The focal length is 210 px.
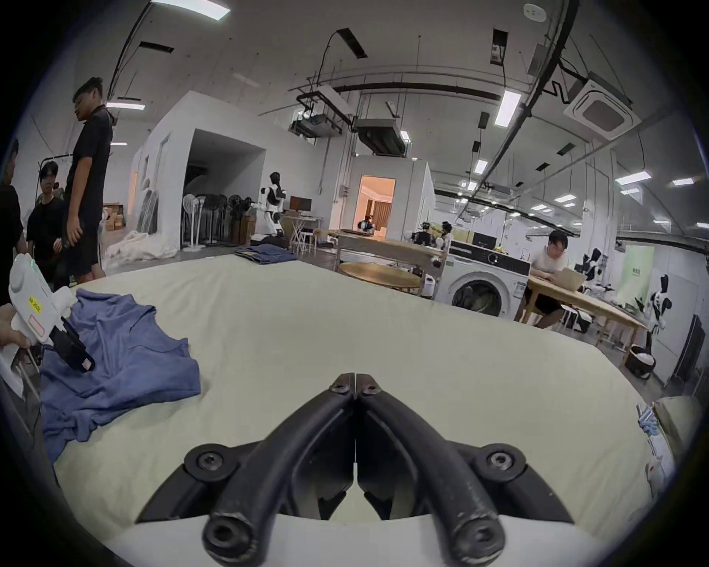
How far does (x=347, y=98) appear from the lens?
4.594 meters

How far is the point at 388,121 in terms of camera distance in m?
4.052

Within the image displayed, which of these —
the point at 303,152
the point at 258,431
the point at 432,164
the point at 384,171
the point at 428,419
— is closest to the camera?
the point at 258,431

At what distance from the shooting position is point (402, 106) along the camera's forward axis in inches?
198.31

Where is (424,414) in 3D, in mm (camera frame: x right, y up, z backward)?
(107, -200, -269)

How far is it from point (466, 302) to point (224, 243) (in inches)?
184.35

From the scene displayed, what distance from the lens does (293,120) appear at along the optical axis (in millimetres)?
4740

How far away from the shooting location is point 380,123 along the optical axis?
4.115m

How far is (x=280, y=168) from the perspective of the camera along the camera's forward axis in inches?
181.34

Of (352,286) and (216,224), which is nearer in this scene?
(352,286)

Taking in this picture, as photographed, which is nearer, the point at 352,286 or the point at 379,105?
the point at 352,286

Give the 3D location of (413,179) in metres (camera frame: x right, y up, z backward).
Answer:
(1.751, 3.062, -5.557)

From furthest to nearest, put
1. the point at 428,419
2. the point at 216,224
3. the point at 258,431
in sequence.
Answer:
the point at 216,224
the point at 428,419
the point at 258,431

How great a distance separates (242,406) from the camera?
22.5 cm

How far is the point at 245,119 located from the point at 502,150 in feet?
20.458

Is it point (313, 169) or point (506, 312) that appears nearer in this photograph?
point (506, 312)

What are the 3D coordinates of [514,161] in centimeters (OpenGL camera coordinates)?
(635.2, 483.5, -577.6)

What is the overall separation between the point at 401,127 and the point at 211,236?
734.2cm

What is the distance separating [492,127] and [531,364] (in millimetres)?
7937

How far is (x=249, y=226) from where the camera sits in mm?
4326

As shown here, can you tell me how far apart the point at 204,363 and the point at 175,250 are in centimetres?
383.7

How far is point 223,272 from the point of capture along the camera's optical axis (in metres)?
0.686

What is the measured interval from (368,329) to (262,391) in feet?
1.013
